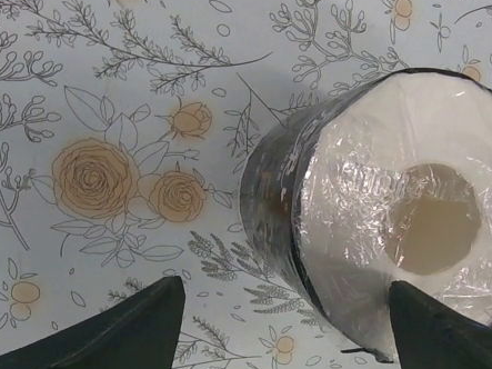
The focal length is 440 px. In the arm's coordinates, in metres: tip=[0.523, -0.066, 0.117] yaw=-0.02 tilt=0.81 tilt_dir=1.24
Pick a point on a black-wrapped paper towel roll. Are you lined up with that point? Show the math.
Black-wrapped paper towel roll: pixel (412, 179)
Spot straight below the gripper: (235, 250)
Offset right in the image: about 0.040 m
Offset up in the image: about 0.038 m
Image right, in the arm's axes = (cos(yaw), sin(yaw)) = (cos(-0.02), sin(-0.02)) = (1.000, -0.020)
Image up, in the arm's axes = (-sin(yaw), cos(yaw)) = (0.020, 1.000)
Move = offset right * image right + offset up * image up = 0.040 * (1.000, -0.020) + 0.038 * (0.020, 1.000) = (0.041, 0.037) m
Goal = tip + move = (0.523, -0.066) + (0.041, 0.037) = (0.564, -0.029) m
Length of the move = sqrt(0.041^2 + 0.037^2) = 0.055 m
Lined up (within 0.02 m)? 0.055 >= 0.02, so no
